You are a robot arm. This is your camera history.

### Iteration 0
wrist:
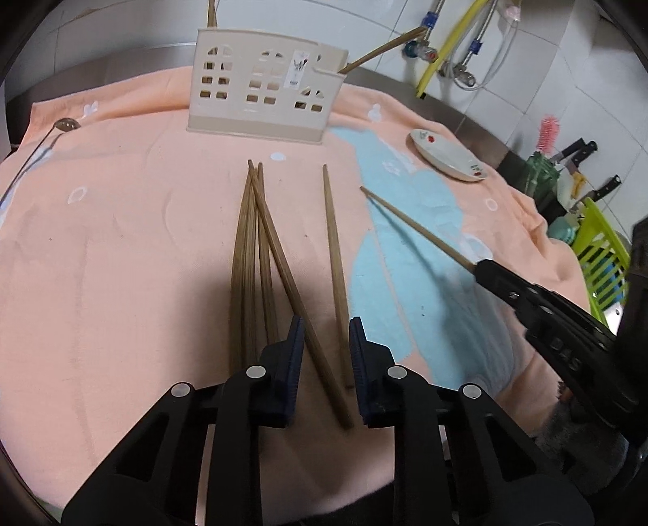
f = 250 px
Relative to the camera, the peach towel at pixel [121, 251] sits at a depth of 0.14 meters.
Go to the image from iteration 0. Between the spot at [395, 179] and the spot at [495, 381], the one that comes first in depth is the spot at [495, 381].

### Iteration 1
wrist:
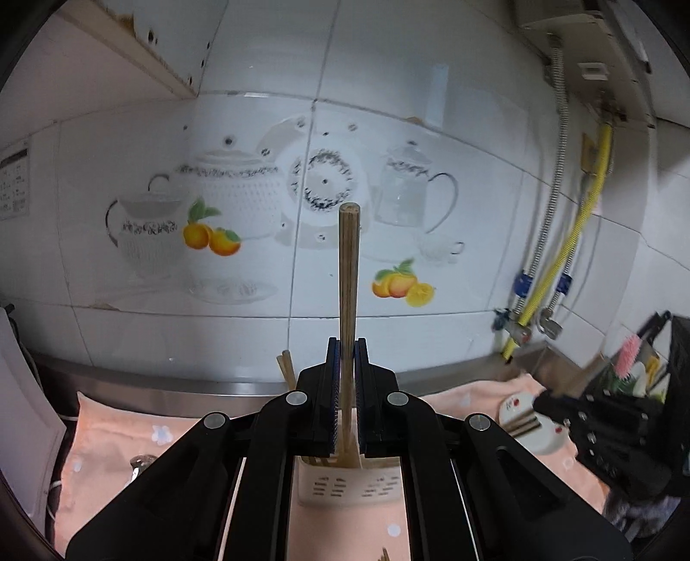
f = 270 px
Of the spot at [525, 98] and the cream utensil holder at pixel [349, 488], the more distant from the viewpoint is the spot at [525, 98].
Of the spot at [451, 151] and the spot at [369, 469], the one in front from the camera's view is the spot at [369, 469].
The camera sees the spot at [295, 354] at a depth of 0.34 meters.

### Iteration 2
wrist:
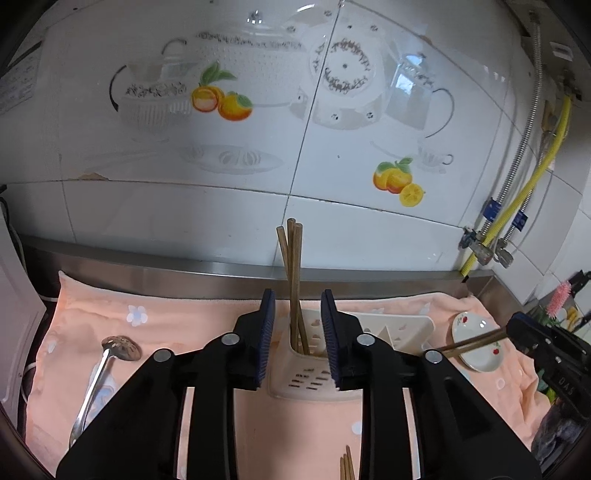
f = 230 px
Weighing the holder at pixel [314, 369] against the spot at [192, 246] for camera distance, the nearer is the holder at pixel [314, 369].
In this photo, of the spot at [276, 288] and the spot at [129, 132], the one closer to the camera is the spot at [129, 132].

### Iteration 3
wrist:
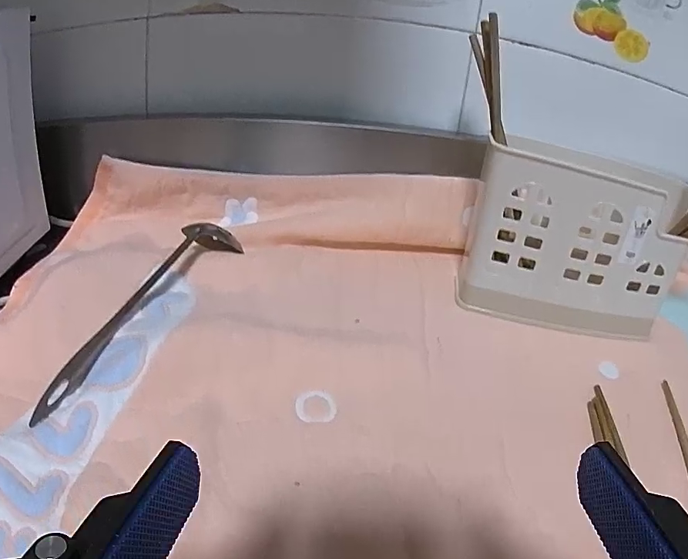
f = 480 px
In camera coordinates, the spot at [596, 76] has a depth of 0.43 meters.
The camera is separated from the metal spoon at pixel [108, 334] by 0.31 meters.

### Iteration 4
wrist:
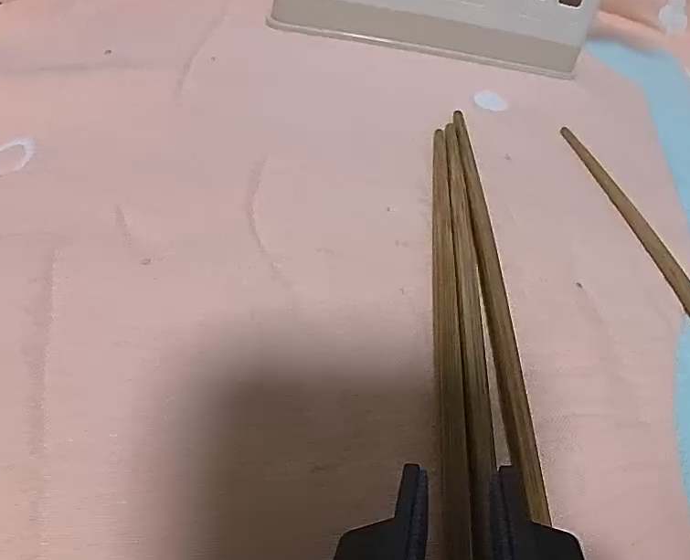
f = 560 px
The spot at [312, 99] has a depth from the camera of 0.25 meters.
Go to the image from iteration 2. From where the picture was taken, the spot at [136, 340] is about 0.25 meters away.
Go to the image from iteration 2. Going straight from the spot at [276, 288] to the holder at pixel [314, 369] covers 0.14 meters.
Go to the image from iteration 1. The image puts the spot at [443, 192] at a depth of 0.31 meters.
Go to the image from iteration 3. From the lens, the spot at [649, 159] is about 0.47 meters away.
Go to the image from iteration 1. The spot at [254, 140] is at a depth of 0.23 meters.
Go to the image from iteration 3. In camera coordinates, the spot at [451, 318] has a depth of 0.38 meters.
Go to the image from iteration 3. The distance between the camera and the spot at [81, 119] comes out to 0.45 meters.
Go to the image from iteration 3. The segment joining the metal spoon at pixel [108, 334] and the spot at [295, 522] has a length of 0.19 meters.
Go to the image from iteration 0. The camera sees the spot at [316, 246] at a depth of 0.20 meters.
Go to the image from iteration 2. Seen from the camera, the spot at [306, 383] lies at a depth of 0.23 meters.
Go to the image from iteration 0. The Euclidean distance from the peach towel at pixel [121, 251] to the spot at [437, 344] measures 0.25 meters.
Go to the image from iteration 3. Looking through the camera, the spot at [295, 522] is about 0.21 meters away.
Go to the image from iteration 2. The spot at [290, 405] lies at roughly 0.25 meters from the camera.
